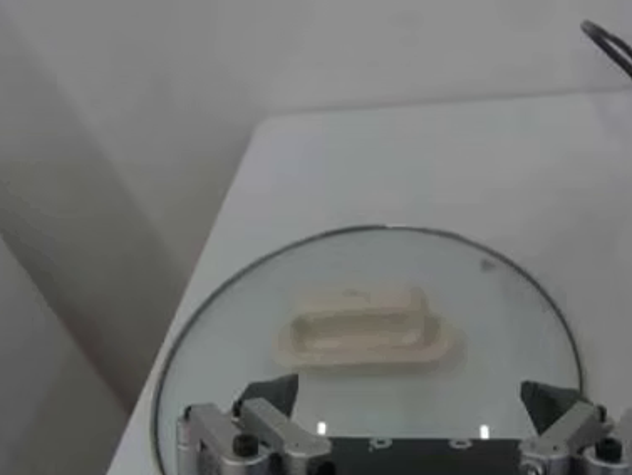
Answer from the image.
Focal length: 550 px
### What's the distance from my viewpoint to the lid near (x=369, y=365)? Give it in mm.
354

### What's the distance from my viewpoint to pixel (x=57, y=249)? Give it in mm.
814

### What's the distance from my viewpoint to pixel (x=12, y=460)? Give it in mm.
615

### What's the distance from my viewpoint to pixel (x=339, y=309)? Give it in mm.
316

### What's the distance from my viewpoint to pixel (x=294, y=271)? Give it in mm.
437

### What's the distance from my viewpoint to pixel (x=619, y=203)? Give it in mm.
433

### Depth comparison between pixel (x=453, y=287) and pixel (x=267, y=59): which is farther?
pixel (x=267, y=59)

